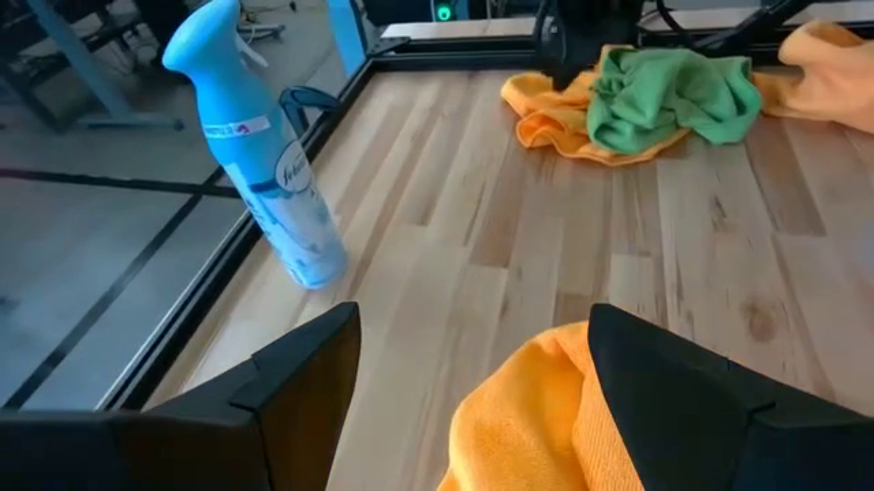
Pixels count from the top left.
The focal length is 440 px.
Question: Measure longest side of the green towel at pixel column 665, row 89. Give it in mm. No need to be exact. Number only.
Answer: 172

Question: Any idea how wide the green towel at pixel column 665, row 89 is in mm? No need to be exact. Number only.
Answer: 84

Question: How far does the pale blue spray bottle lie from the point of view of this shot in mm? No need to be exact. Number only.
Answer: 304

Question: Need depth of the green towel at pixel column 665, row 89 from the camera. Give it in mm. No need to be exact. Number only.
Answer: 447

